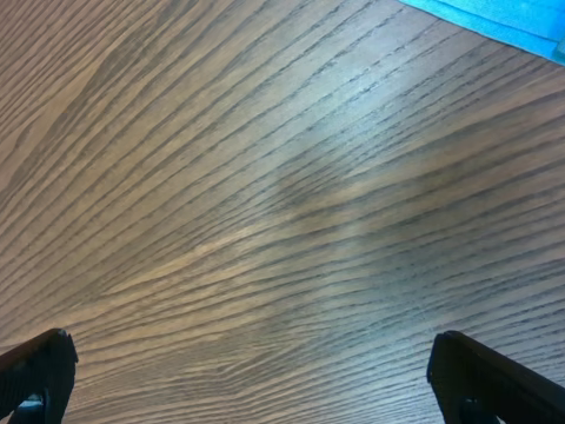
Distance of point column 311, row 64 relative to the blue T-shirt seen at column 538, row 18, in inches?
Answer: roughly 3 in
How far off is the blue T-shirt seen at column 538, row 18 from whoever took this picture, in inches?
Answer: 6 in or so.
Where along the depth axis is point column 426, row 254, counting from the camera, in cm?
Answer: Point column 426, row 254 sits about 18 cm away.
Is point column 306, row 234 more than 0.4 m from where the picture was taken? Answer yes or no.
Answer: No.
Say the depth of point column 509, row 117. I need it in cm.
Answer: That's 16 cm.
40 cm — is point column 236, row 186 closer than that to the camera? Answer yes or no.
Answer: Yes.
